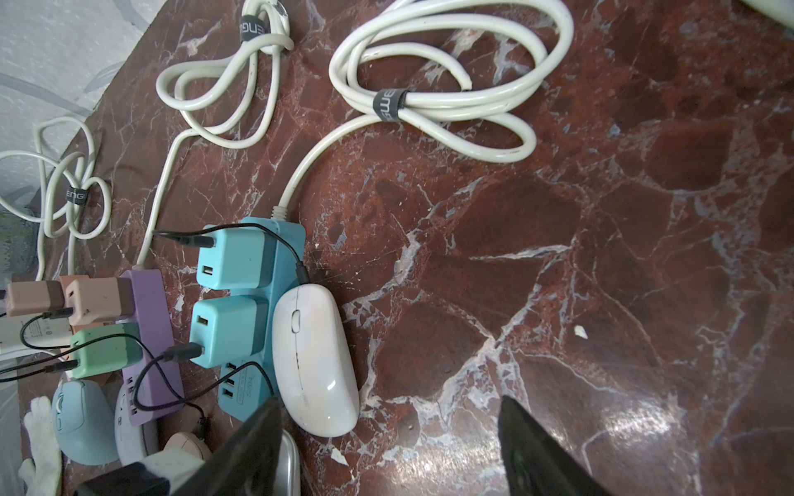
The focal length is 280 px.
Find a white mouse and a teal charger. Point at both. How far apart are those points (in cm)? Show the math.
White mouse: at (312, 362), depth ~ 20.1 cm
Teal charger: at (230, 321), depth ~ 19.9 cm
Offset in the image plane ~ 6.5 cm
Depth offset = 20.1 - 19.9 = 0.2 cm
Distance = sqrt(offset in the image plane**2 + depth offset**2) = sqrt(6.5**2 + 0.2**2) = 6.5 cm
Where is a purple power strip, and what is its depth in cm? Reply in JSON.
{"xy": [153, 319], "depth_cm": 32.2}
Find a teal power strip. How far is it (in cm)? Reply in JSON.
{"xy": [244, 393], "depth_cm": 23.5}
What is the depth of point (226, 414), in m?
0.286
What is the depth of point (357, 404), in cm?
20.9
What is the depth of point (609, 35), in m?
0.163
